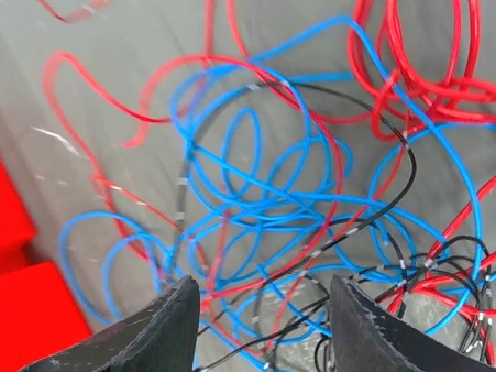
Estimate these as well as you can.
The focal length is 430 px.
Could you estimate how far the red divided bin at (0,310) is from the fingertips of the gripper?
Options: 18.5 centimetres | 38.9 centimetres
18.5 centimetres
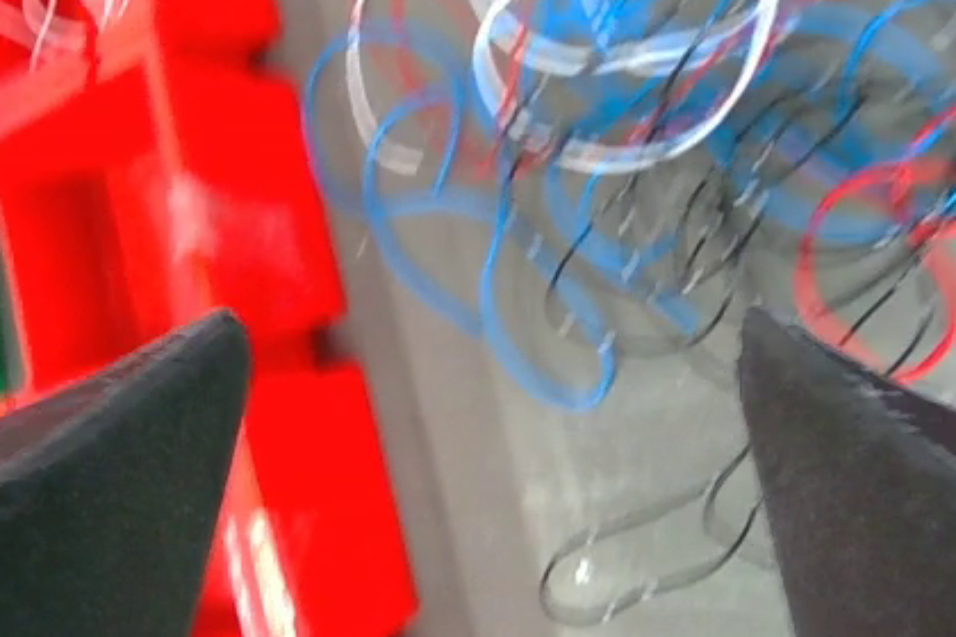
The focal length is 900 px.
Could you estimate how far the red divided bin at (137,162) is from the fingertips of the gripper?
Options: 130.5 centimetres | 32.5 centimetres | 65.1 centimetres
32.5 centimetres
